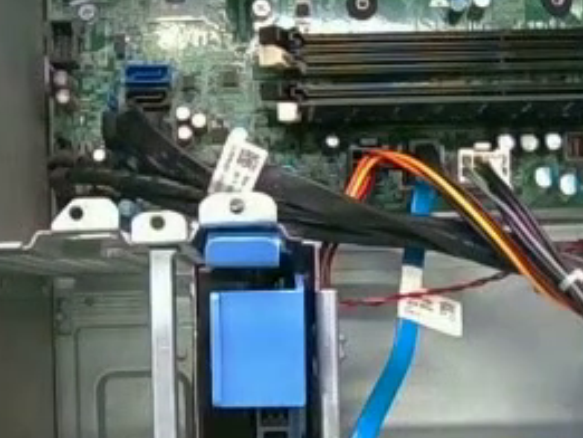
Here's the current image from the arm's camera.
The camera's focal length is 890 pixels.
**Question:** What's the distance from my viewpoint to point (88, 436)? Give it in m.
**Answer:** about 0.345m

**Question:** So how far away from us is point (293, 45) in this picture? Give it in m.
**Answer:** about 0.336m

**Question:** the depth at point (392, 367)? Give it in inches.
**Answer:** about 11.2in

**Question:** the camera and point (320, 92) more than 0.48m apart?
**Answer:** no

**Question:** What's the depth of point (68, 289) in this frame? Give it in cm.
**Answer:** about 35.1cm

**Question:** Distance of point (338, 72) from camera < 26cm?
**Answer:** no

